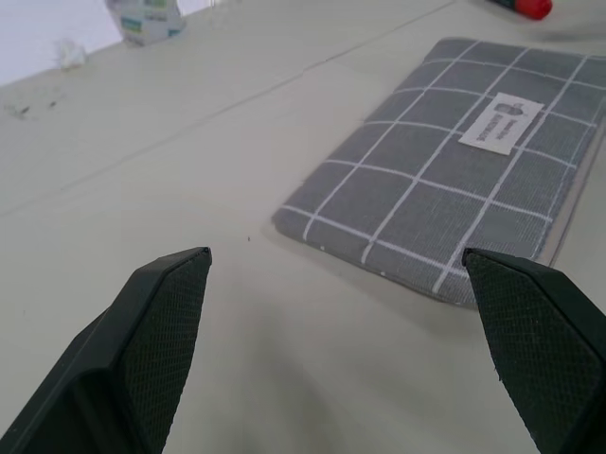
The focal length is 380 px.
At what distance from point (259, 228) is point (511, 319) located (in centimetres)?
14.1

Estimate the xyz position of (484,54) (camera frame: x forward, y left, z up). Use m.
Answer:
(0.271, -0.134, 0.130)

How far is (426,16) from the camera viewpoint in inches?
15.15

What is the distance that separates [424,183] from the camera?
18.8cm

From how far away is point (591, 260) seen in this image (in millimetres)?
143

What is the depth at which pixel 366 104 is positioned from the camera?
27.3cm

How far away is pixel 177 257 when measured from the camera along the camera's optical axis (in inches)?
3.61

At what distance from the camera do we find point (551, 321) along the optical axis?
2.63 inches

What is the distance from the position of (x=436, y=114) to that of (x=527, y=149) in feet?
0.191

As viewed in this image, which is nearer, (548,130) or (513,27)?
(548,130)

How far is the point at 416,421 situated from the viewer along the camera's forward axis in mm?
115

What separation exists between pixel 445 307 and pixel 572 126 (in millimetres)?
138

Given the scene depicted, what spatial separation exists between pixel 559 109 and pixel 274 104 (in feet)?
0.659

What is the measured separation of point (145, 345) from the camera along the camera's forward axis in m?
0.064

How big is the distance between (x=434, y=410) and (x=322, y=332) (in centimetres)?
4.9

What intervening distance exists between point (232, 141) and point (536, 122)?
0.647 feet

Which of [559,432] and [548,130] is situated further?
[548,130]

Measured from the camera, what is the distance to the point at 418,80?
265 mm

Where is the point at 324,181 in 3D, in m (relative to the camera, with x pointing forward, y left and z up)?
(0.210, -0.012, 0.028)

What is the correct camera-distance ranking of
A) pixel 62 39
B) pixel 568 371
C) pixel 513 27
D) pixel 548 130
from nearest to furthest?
pixel 568 371 → pixel 548 130 → pixel 513 27 → pixel 62 39

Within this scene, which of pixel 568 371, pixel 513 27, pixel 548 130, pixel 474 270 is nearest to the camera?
pixel 568 371

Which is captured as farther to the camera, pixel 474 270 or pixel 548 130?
pixel 548 130

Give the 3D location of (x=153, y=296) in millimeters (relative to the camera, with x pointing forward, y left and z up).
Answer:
(69, 27, -12)
